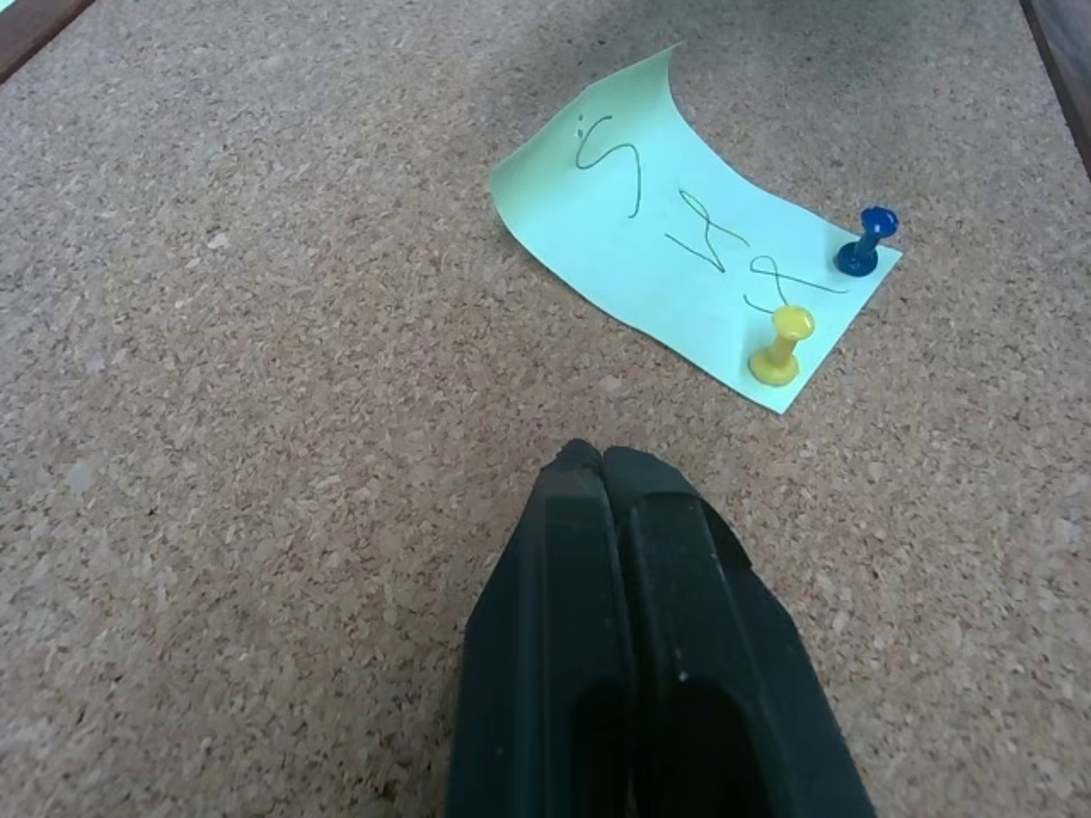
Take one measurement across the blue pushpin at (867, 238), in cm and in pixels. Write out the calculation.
Actual span ~ 1.4 cm
Opposite edges: (847, 275), (885, 208)
Span in pixels = sqrt((885 - 847)**2 + (275 - 208)**2) = 77 px
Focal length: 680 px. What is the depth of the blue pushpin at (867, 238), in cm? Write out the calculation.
Depth = focal length * actual span / span in pixels = 680 * 1.4 / 77 = 12.4 cm
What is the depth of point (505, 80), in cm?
16.8
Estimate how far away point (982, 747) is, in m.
0.087
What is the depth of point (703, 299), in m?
0.128
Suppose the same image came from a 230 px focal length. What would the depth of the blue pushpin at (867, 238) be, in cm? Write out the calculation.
Depth = focal length * actual span / span in pixels = 230 * 1.4 / 77 = 4.2 cm
